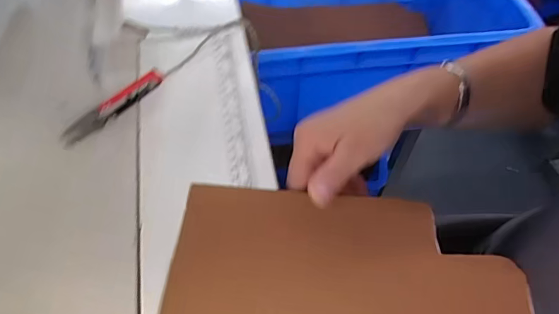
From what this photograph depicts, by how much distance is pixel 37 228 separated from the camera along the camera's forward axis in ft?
1.041

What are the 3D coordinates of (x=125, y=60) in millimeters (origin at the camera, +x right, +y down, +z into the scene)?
(-155, -98, 421)

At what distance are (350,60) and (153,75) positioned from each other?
10.57 inches

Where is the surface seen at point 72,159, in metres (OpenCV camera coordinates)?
(-0.168, 0.002, 0.340)

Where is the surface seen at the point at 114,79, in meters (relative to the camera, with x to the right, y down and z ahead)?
(-0.161, -0.075, 0.407)

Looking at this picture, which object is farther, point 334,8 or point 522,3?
point 334,8

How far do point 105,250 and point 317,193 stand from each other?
0.163m

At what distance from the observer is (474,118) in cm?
37.8

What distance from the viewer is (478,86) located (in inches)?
14.27

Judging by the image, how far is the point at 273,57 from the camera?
0.530 m

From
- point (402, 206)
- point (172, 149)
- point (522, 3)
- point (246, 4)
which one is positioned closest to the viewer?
point (402, 206)

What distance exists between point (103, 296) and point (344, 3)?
2.491 ft

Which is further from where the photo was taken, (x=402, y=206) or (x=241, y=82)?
(x=241, y=82)

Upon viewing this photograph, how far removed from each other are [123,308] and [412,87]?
275 mm

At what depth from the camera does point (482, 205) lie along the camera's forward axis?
51.2cm

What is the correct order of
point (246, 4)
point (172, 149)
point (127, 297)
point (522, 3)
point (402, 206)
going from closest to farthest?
point (127, 297) → point (402, 206) → point (172, 149) → point (522, 3) → point (246, 4)

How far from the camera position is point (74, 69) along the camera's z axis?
33.4 centimetres

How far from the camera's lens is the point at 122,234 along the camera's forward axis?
0.316 metres

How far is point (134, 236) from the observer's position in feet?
1.035

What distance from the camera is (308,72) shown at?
559mm

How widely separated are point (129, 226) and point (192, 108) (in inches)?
5.16

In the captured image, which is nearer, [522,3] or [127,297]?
[127,297]

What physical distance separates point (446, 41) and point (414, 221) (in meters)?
0.320
